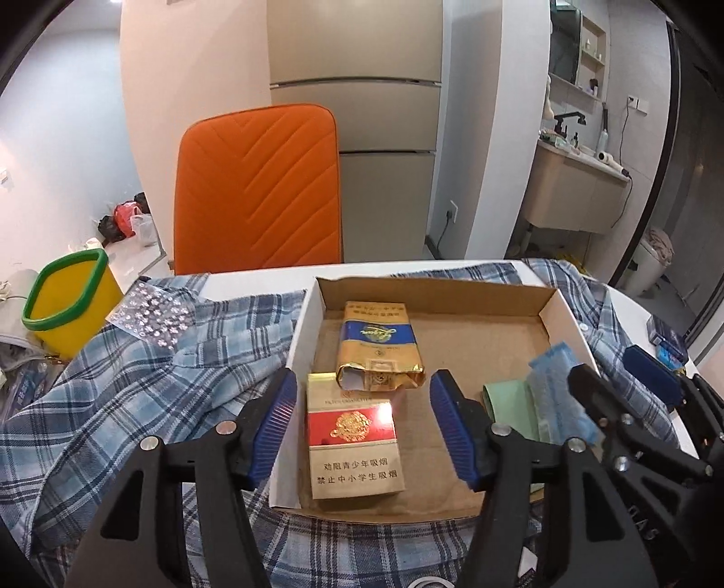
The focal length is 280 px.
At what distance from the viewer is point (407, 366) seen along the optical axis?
0.570 ft

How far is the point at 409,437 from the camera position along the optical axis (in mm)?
177

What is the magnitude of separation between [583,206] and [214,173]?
1558 millimetres

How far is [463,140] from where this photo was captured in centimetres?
102.5

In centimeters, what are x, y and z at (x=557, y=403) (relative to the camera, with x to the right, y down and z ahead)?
(14.5, 7.5, 15.7)

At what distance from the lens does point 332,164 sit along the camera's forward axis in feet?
1.299

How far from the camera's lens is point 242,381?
20.6 centimetres

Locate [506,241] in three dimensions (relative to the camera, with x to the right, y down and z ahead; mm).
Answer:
(690, -287, 1169)

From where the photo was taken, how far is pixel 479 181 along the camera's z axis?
0.970 m

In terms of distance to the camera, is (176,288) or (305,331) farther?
(176,288)

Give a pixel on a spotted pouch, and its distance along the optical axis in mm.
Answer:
[154, 317], 226 mm

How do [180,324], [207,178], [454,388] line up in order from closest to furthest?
[454,388] → [180,324] → [207,178]

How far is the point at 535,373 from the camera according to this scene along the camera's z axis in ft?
0.617

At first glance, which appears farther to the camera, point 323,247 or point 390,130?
point 390,130

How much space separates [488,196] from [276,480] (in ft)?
3.839

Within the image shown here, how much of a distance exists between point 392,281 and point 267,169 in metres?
0.331

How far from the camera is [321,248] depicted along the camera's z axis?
454 millimetres

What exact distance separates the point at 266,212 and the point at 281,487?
440 mm
